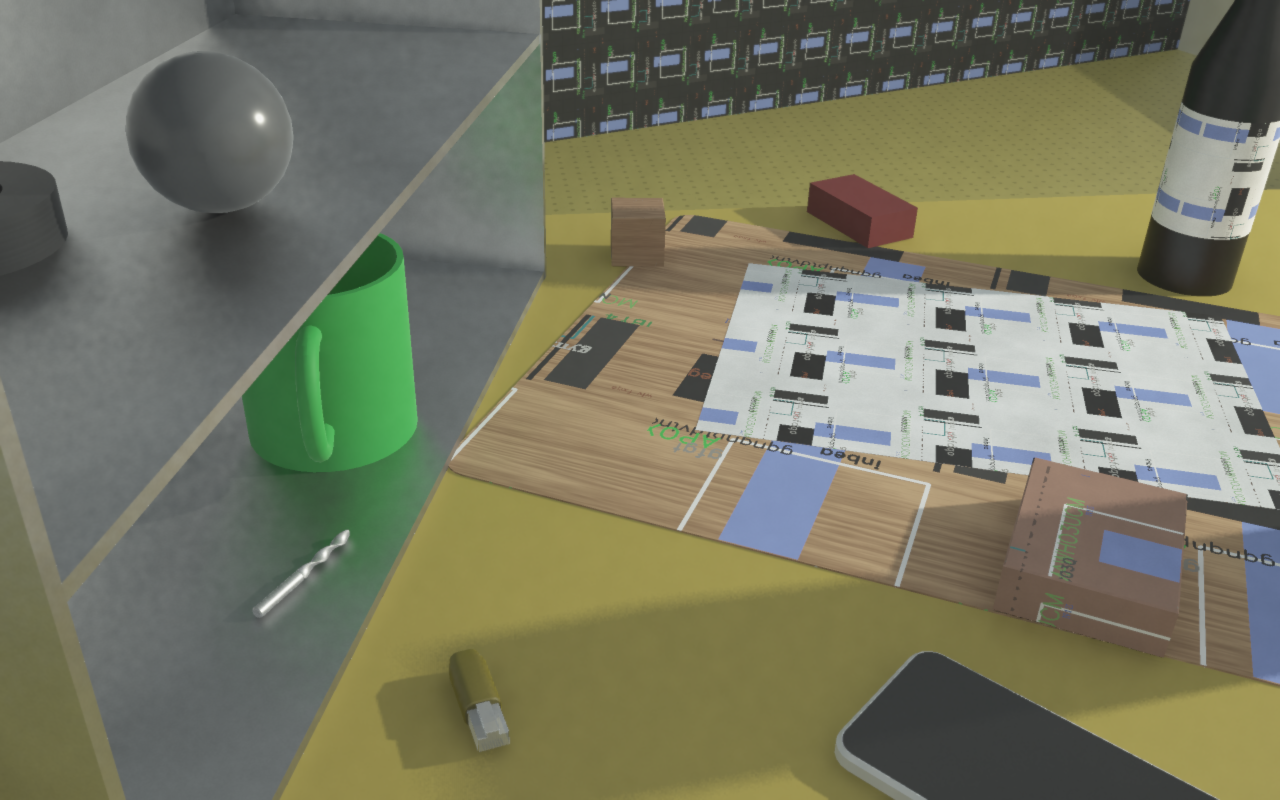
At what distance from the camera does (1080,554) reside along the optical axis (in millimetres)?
496

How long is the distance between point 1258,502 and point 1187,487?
3.2 cm

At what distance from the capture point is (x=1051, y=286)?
774 millimetres

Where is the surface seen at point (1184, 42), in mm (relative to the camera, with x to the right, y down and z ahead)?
(1912, -1255, 4175)

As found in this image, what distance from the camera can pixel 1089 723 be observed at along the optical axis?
45.1cm

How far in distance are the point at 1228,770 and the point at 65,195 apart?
19.23 inches

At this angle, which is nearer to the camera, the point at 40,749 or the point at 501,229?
the point at 40,749

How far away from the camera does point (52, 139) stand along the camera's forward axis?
1.692ft

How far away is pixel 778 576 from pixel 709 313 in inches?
9.73

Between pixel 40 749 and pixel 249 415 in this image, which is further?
pixel 249 415

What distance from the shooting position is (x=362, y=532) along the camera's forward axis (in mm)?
530

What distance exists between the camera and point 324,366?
1.769 feet

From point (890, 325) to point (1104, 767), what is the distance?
0.347 metres

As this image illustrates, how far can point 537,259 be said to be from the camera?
75.9 cm

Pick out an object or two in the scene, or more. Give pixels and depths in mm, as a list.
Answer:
- plug [478,699]: 436 mm

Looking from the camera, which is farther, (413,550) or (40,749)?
(413,550)

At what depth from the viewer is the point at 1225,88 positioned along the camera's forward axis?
2.313 ft

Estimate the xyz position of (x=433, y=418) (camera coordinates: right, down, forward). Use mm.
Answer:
(-106, 10, 611)
